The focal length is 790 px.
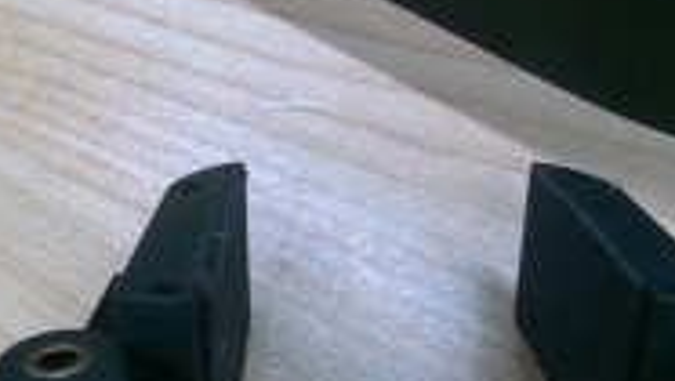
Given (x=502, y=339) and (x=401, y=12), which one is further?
(x=401, y=12)

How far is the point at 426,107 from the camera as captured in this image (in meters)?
0.127

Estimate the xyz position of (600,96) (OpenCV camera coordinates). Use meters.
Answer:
(0.042, -0.015, 0.126)

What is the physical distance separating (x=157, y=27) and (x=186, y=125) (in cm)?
2.2

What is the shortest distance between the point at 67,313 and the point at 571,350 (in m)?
0.067

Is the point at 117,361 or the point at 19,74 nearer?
the point at 117,361

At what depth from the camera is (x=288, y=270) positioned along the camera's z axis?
0.112 metres

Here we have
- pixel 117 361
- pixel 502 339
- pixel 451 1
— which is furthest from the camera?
pixel 451 1

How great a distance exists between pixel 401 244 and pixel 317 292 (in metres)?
0.014

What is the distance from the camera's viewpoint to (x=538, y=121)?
0.415 ft

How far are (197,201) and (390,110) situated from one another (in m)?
0.048

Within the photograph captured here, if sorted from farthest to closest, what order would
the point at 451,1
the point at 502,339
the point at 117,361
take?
the point at 451,1 → the point at 502,339 → the point at 117,361

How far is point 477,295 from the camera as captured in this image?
0.111 metres

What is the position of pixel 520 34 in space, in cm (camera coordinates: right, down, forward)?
(2.9, -2.5, 12.6)

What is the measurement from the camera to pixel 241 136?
12.4cm

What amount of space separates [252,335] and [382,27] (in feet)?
0.194

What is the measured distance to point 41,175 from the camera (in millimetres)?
120

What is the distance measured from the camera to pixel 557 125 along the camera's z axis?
126 millimetres

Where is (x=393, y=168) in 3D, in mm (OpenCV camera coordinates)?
(9, -3, 121)

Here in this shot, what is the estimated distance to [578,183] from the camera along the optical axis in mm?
90

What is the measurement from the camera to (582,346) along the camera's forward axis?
8.1cm

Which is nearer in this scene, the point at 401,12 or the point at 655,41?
the point at 655,41

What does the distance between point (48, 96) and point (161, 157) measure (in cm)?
2.3
